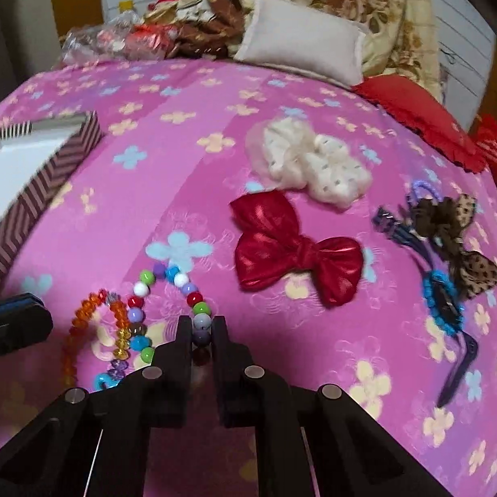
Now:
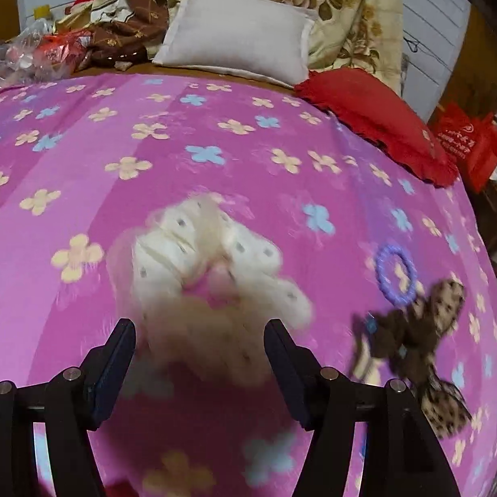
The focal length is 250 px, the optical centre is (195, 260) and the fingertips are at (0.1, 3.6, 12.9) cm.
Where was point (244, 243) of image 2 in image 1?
[327, 140]
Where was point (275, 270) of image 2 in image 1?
[346, 154]
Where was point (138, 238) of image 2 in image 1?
[266, 127]
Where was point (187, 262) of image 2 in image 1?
[298, 138]
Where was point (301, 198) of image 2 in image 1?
[358, 142]
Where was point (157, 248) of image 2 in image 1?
[281, 129]
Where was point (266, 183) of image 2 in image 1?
[334, 131]
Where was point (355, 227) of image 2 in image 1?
[396, 166]
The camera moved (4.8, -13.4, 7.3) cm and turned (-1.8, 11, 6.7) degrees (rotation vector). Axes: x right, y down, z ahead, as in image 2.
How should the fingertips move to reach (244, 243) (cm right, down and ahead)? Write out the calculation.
Match in image 1: (327, 140)
Lens distortion: too large to triangulate
Depth ≈ 15.4 cm
Right of the camera = (x - centre x) * depth / focal length = (244 - 195) * 15.4 / 250 = 3.0 cm
Down from the camera = (y - centre y) * depth / focal length = (243 - 260) * 15.4 / 250 = -1.0 cm
Offset = (right, down, depth) - fingertips = (3.0, -1.0, 15.4) - (0.1, 3.6, 12.9) = (2.9, -4.6, 2.5) cm
Between the fingers? no
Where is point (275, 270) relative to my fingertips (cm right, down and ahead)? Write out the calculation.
Match in image 1: (346, 154)
Lens distortion: too large to triangulate
Depth ≈ 14.8 cm
Right of the camera ≈ 4.9 cm
Down from the camera ≈ 0.6 cm
Offset = (right, down, depth) - fingertips = (4.9, 0.6, 14.8) - (0.1, 3.6, 12.9) = (4.8, -3.0, 1.9) cm
Between the fingers? no
